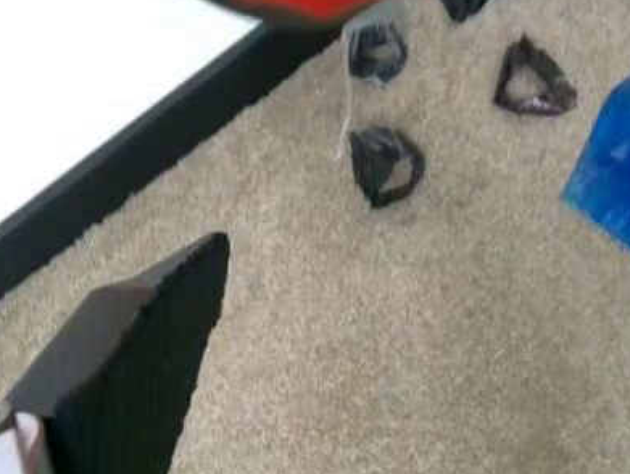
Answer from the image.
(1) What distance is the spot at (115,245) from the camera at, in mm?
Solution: 483 mm
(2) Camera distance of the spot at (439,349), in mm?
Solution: 373 mm
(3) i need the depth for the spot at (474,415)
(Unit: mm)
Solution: 350 mm
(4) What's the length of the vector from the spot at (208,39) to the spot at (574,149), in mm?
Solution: 303 mm
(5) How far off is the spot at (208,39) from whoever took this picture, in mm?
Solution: 444 mm
